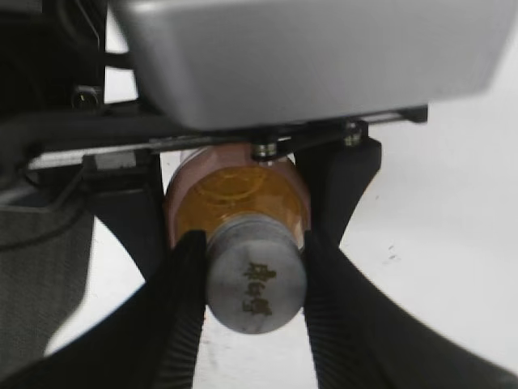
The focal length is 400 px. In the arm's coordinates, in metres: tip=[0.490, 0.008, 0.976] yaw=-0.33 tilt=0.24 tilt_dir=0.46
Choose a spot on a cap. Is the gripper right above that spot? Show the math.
Cap: pixel (256, 279)
Spot straight below the gripper: (257, 263)
Gap right in the picture ~ -0.002 m
Gap up in the picture ~ 0.003 m
Picture right, in the arm's axes = (cos(yaw), sin(yaw)) = (cos(-0.33), sin(-0.33)) = (0.946, -0.324)
Picture up, in the arm's axes = (-sin(yaw), cos(yaw)) = (0.324, 0.946)
Move = gap right * picture right + gap up * picture up = -0.002 * (0.946, -0.324) + 0.003 * (0.324, 0.946) = (-0.001, 0.003) m
New position = tip + move = (0.490, 0.008) + (-0.001, 0.003) = (0.489, 0.011) m
Length of the move = sqrt((-0.001)**2 + 0.003**2) = 0.003 m
Lined up (within 0.02 m)? 0.003 < 0.02, so yes
